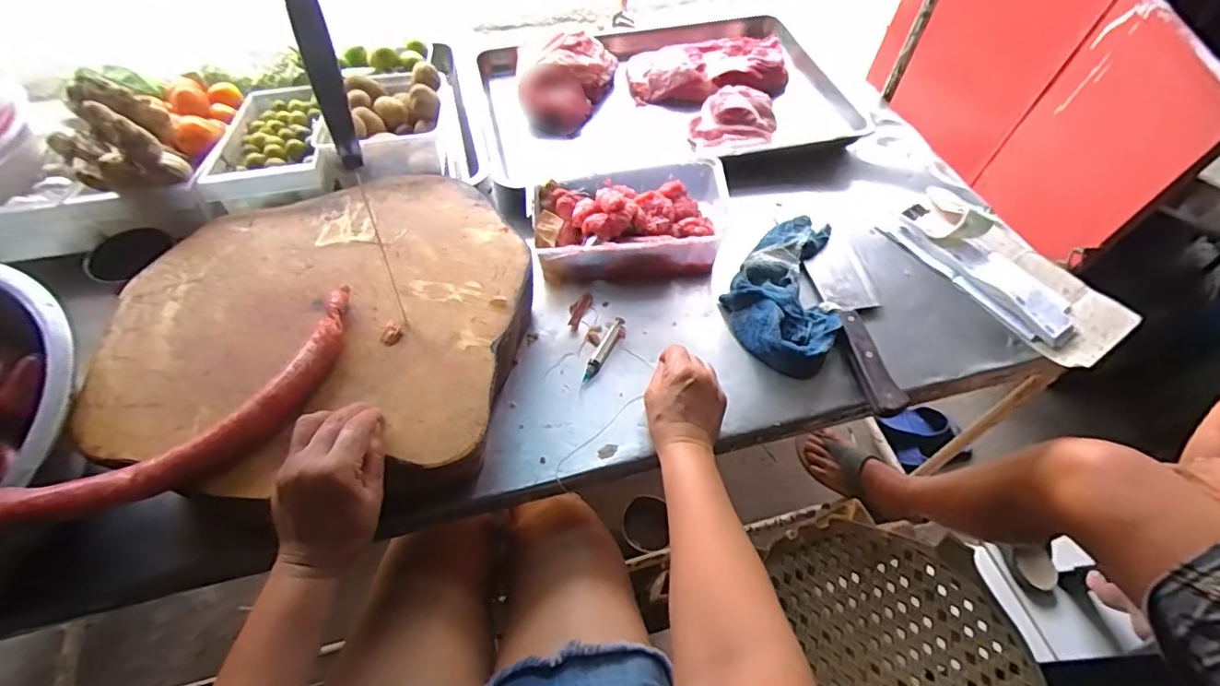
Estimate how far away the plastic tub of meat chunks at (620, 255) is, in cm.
72.4
